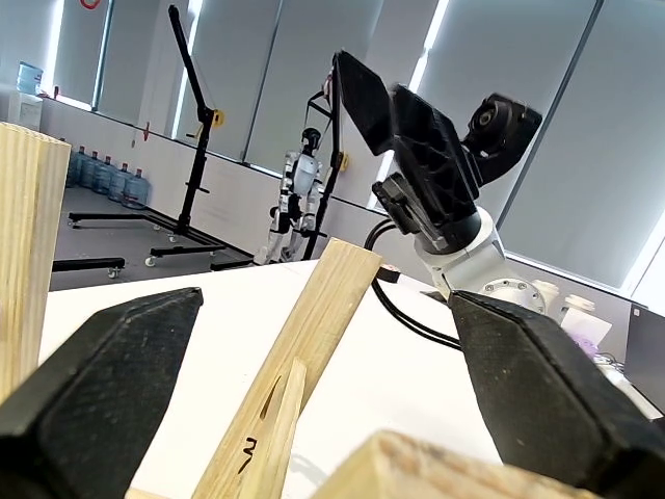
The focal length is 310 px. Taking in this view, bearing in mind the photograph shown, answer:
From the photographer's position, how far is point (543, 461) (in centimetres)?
5.8

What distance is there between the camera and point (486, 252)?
238 mm

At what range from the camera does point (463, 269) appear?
9.58 inches

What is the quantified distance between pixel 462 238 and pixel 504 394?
177 mm

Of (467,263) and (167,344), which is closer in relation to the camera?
(167,344)

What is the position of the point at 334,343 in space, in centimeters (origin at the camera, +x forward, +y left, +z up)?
(14.6, -0.1, -3.3)

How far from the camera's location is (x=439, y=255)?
0.803 ft

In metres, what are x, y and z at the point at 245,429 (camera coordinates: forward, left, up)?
(0.141, 0.039, -0.070)

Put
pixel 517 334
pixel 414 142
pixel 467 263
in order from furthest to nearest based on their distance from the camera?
1. pixel 467 263
2. pixel 414 142
3. pixel 517 334

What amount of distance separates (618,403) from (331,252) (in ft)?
0.375

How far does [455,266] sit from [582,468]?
20.4cm

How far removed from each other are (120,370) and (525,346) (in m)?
0.079

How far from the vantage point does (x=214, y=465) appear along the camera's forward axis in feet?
0.474

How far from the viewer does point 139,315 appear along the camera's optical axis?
6.8 cm

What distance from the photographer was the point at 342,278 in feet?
0.483

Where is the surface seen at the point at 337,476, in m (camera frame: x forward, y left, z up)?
(0.046, -0.001, -0.030)

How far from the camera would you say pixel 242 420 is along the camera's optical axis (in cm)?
14.2

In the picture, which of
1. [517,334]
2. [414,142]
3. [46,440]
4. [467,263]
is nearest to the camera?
[46,440]

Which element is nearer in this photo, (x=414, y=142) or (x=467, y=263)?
(x=414, y=142)

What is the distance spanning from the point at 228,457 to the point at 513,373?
129mm

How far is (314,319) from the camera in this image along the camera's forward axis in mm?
145

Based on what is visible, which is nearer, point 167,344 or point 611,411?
point 611,411

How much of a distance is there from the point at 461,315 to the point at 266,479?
0.069 meters
